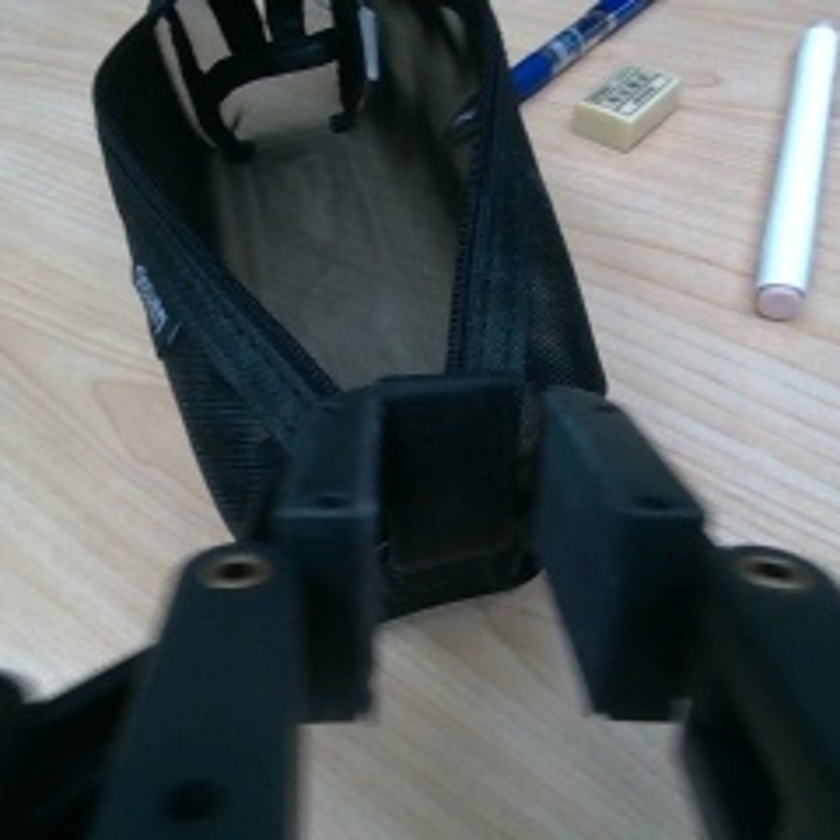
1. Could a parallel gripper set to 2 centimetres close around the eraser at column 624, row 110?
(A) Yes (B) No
B
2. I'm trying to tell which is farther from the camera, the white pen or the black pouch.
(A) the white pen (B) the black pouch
B
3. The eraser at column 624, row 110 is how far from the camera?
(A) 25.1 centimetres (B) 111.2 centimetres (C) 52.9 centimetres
A
